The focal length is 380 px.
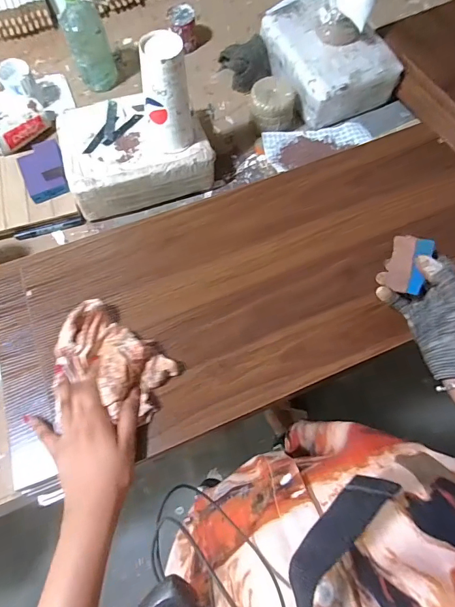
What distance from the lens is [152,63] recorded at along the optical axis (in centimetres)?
54.5

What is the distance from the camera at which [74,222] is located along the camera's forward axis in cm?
74.0

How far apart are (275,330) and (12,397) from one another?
35.1 cm

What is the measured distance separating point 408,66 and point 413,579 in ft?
3.039

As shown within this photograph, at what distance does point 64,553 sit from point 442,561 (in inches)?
12.83

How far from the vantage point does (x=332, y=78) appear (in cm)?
76.4

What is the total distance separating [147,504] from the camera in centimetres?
130.8

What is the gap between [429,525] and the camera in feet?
0.702

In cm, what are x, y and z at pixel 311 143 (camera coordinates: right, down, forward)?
(18.4, -35.6, 84.6)

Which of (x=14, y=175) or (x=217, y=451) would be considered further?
(x=217, y=451)

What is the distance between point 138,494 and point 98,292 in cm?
103.1

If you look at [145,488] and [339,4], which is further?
[145,488]

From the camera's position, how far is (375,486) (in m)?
0.196

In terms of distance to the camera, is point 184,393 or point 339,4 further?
point 339,4

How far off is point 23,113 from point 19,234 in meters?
0.260

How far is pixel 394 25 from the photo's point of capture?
87.4 centimetres

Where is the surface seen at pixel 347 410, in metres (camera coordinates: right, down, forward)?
(0.371, 0.332, 1.209)

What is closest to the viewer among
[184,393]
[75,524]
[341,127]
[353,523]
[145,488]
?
[353,523]

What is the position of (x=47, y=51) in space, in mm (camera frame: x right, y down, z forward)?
(-467, -651, 956)

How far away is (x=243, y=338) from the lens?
1.653 feet

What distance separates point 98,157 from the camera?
67.5cm

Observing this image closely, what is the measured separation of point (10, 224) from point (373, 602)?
0.762 m

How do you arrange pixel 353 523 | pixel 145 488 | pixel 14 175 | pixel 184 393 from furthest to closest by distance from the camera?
pixel 145 488 > pixel 14 175 > pixel 184 393 > pixel 353 523
